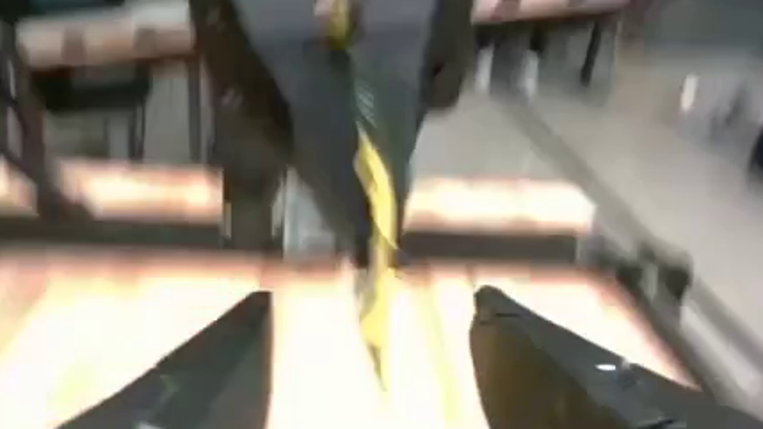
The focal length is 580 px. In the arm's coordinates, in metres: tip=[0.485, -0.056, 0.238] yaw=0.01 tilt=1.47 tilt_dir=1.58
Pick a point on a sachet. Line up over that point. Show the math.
Sachet: pixel (377, 207)
Going straight down, the gripper lands at: (384, 321)
Gap right in the picture ~ -0.002 m
Gap up in the picture ~ 0.010 m
Picture right, in the arm's axes = (cos(yaw), sin(yaw)) = (cos(0.01), sin(0.01)) = (1.000, 0.010)
Picture up, in the arm's axes = (-sin(yaw), cos(yaw)) = (-0.010, 1.000)
Move = gap right * picture right + gap up * picture up = -0.002 * (1.000, 0.010) + 0.010 * (-0.010, 1.000) = (-0.002, 0.010) m
Target = tip + move = (0.485, -0.056) + (-0.002, 0.010) = (0.483, -0.046) m
Distance to move = sqrt((-0.002)**2 + 0.010**2) = 0.010 m
Lined up before moving (within 0.02 m)? 0.010 < 0.02, so yes
